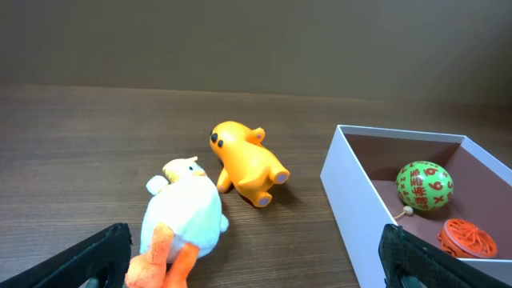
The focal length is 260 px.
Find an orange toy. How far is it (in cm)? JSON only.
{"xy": [253, 170], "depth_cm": 30.6}
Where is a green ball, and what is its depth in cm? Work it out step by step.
Pixel: (424, 179)
Edges: (424, 161), (424, 210)
Size in the image = 210 - 161 = 49 px
Actual size ≈ 6.3 cm
Distance = focal length × actual size / size in the image = 260 × 6.3 / 49 = 33.4 cm
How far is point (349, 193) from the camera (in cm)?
29.0
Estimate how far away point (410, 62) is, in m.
0.644
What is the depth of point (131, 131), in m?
0.438
